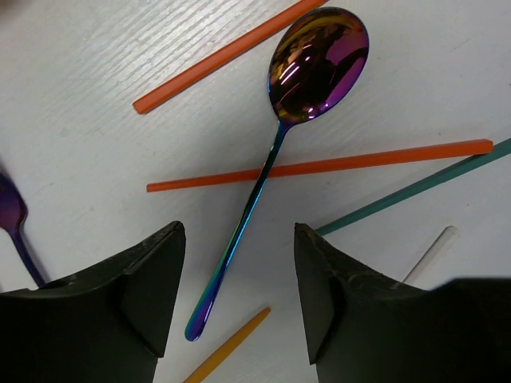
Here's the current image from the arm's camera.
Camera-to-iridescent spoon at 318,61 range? 0.131 m
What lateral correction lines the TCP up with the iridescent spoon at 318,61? right 0.034 m
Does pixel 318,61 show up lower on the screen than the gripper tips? no
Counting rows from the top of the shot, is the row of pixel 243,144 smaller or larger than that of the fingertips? smaller
